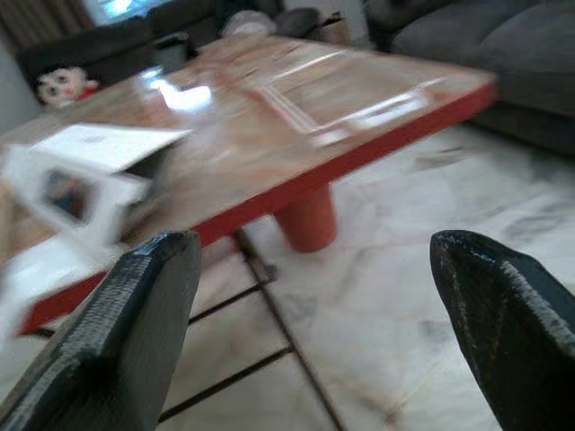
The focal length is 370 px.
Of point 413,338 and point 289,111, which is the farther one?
point 413,338

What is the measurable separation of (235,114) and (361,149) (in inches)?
7.67

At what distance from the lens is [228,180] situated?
0.920 ft

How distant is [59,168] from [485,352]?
368mm

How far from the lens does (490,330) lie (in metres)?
0.07

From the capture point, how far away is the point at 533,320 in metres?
0.06

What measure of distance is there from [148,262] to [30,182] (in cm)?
38.5

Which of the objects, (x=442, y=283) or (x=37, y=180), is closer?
(x=442, y=283)

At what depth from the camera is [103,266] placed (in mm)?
230

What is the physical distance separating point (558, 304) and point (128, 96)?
2.652ft

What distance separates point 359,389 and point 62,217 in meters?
0.78

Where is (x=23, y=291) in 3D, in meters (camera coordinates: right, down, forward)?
(-0.170, 0.048, 0.234)

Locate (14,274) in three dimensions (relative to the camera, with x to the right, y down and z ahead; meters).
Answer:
(-0.195, 0.041, 0.259)

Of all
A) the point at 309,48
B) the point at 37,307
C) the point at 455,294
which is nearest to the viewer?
the point at 455,294

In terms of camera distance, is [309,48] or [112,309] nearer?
[112,309]

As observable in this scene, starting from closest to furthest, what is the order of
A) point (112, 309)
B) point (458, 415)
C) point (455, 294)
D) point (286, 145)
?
point (112, 309)
point (455, 294)
point (286, 145)
point (458, 415)

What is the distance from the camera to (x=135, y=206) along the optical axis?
0.24 meters

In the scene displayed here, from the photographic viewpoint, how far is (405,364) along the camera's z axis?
2.869 ft

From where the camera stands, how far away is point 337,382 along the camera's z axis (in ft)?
2.91

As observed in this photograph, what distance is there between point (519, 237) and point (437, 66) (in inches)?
36.24

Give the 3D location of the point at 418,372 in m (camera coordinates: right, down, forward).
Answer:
(0.304, 0.364, 0.852)

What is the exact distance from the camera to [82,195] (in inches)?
11.12

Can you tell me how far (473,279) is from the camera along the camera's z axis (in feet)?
0.26
